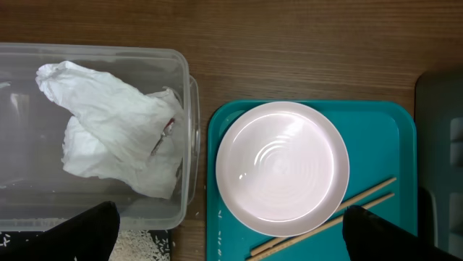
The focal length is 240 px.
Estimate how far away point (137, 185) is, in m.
0.323
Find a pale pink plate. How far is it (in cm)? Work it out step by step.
Position in the image: (282, 166)
Endpoints: (261, 105), (303, 232)
Size in pixels = √((303 - 261)² + (232 - 105)²) = 134 px
Actual size ≈ 18.6 cm
Distance = focal length × actual size / size in pixels = 240 × 18.6 / 134 = 33.3 cm
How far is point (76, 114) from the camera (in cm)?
28.7
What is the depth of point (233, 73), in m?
0.348
